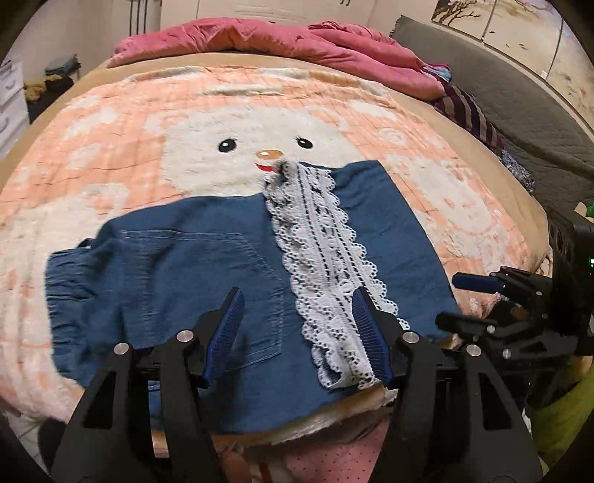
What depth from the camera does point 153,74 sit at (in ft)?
1.299

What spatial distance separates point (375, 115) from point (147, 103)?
1.656 feet

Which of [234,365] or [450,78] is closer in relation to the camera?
[234,365]

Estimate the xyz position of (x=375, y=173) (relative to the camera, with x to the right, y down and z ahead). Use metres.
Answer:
(0.097, -0.079, 0.266)

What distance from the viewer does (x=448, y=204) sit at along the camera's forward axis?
0.312 meters

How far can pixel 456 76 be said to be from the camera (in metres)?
0.988

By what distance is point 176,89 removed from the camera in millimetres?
367

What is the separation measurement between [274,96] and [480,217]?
0.470m

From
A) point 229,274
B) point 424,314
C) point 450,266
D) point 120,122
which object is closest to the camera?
point 229,274

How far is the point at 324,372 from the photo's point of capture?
136 millimetres

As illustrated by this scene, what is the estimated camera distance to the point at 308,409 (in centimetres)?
11.7

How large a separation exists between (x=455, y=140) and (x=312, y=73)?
516 millimetres

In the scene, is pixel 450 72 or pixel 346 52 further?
pixel 450 72

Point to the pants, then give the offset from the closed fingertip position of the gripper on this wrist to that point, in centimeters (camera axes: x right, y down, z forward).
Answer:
(208, 282), offset (-6.0, -0.4, 1.5)

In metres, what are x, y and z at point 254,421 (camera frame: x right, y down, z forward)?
(-0.026, 0.112, 0.104)

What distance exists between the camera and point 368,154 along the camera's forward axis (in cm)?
34.4

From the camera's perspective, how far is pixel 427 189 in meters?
0.323

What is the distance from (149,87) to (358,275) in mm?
578
